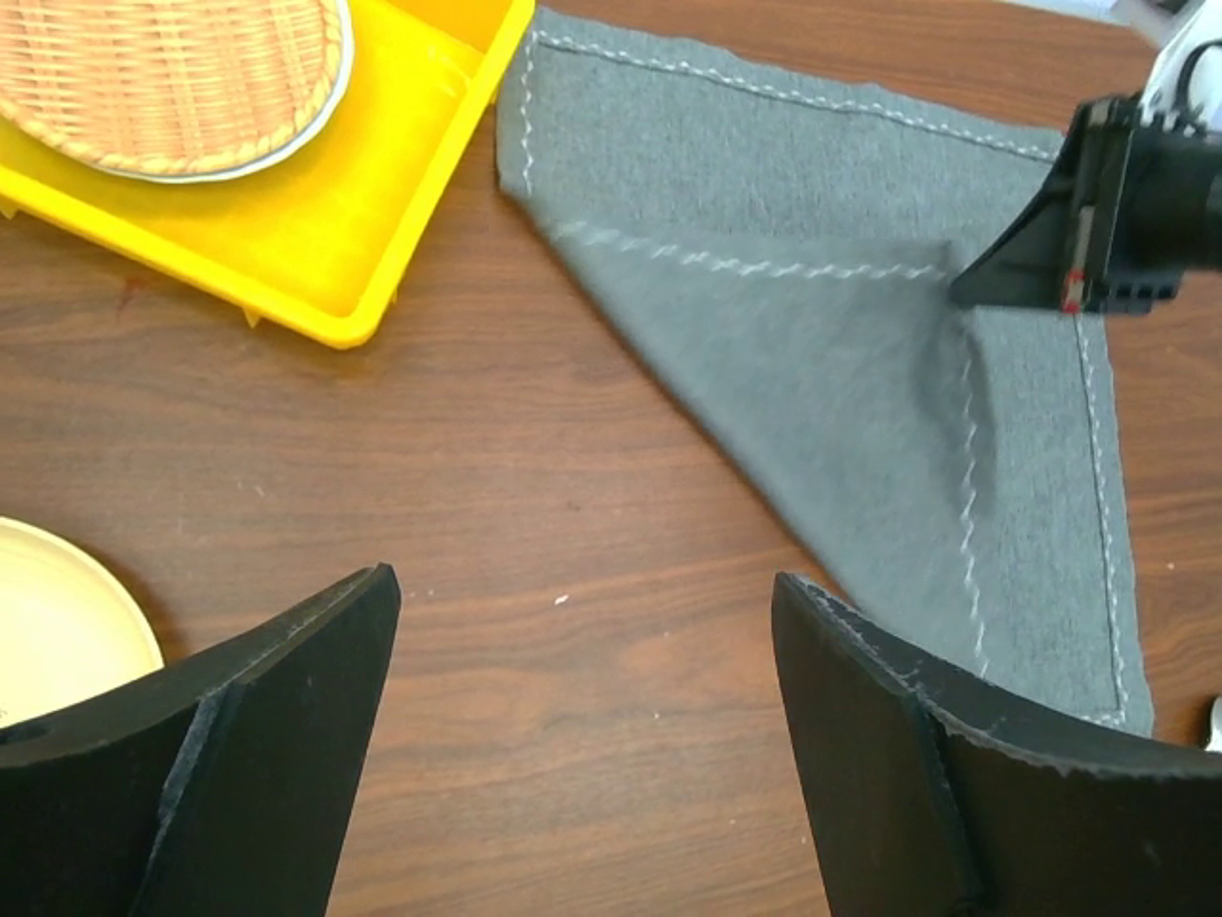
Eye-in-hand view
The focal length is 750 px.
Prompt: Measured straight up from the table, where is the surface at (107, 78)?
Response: 1.4 in

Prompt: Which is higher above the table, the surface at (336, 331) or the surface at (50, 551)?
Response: the surface at (336, 331)

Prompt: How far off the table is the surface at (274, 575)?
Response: 0.0 in

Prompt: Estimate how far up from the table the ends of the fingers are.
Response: 11.1 in

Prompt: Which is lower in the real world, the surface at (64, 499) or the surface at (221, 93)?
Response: the surface at (64, 499)

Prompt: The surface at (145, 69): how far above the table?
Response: 1.3 in

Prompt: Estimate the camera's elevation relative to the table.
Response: 16.9 in

